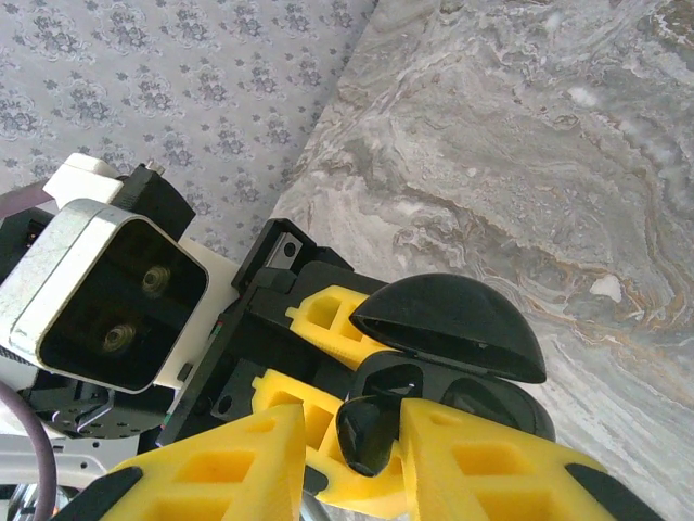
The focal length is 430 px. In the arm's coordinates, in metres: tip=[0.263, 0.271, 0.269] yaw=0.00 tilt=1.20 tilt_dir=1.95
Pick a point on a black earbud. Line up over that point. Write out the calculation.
Black earbud: pixel (368, 435)
Where the gripper would land: (353, 421)
Offset right in the image ≈ 0.003 m
Offset up in the image ≈ -0.003 m
Image right, in the arm's axes = (cos(yaw), sin(yaw)) = (cos(0.00), sin(0.00)) = (1.000, 0.000)
Image up, in the arm's axes = (-sin(yaw), cos(yaw)) = (0.000, 1.000)
Move = offset right * image right + offset up * image up = 0.003 * (1.000, 0.000) + (-0.003) * (0.000, 1.000) = (0.003, -0.003) m
Target = tip + move = (0.263, 0.271) + (0.003, -0.003) = (0.266, 0.268) m
Length of the move = sqrt(0.003^2 + (-0.003)^2) = 0.004 m
Lined up already (within 0.02 m)? 0.004 < 0.02, so yes
